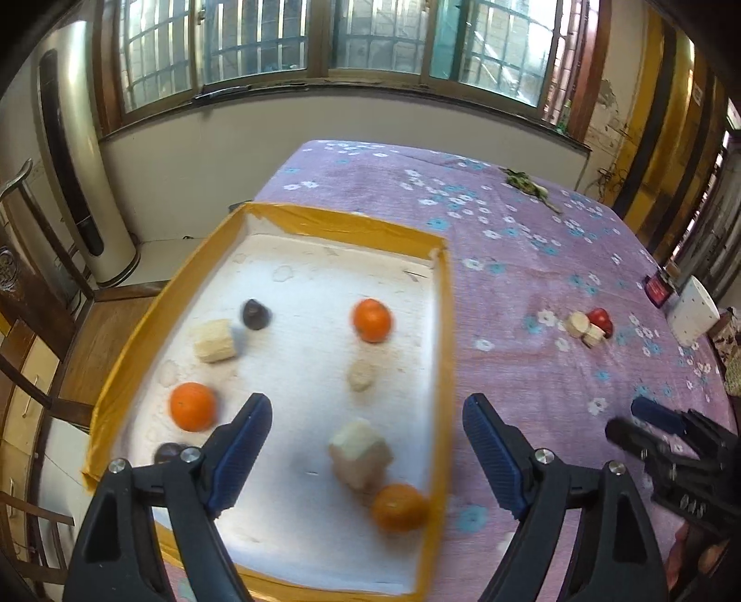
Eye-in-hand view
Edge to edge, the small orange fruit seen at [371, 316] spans 30 mm.
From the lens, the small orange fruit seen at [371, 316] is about 216 mm away.
